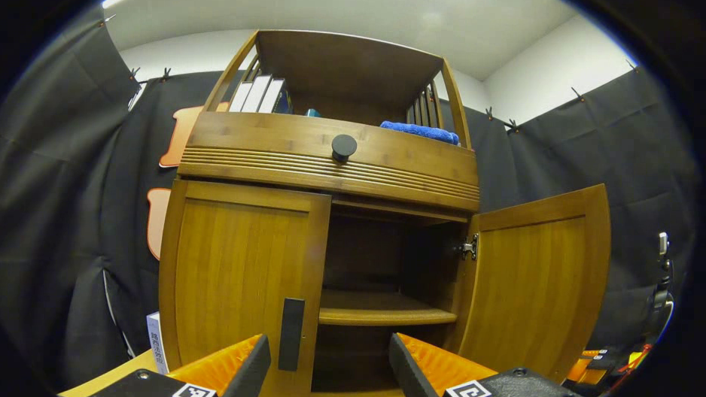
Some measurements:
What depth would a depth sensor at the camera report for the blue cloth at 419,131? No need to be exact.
Roughly 475 millimetres.
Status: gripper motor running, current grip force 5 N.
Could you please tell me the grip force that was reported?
5 N
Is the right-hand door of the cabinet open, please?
Yes, the right-hand door is open.
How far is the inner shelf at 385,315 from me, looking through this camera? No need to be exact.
Looks like 377 millimetres.
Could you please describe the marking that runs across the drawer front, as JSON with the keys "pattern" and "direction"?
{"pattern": "parallel grooved lines", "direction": "horizontal"}
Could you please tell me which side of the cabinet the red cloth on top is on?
The cloth is blue, on the right.
